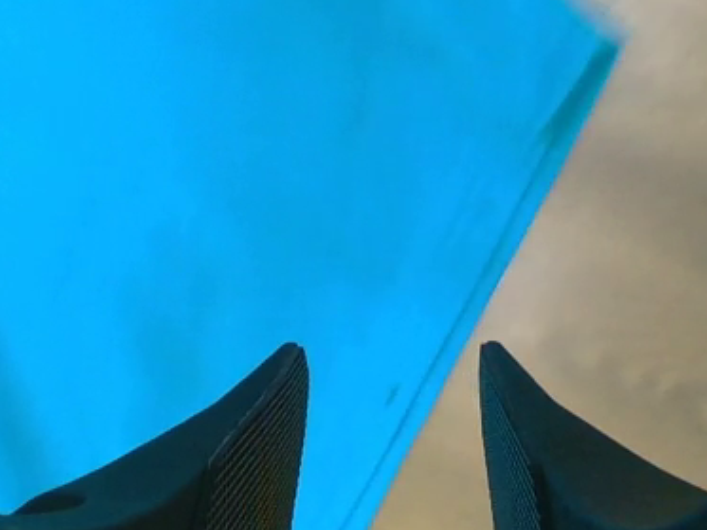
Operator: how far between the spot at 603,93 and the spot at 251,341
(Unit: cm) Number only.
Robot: 14
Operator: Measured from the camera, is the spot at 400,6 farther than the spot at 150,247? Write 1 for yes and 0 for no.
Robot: 0
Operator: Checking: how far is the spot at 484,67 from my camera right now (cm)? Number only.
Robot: 22
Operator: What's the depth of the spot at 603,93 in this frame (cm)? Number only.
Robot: 21
